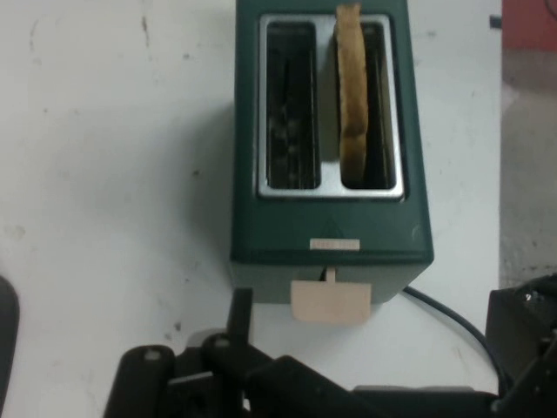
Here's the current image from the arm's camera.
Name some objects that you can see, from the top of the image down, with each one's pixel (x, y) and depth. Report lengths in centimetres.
- bread slice: [352, 81], 30.3 cm
- green toaster: [295, 217], 32.6 cm

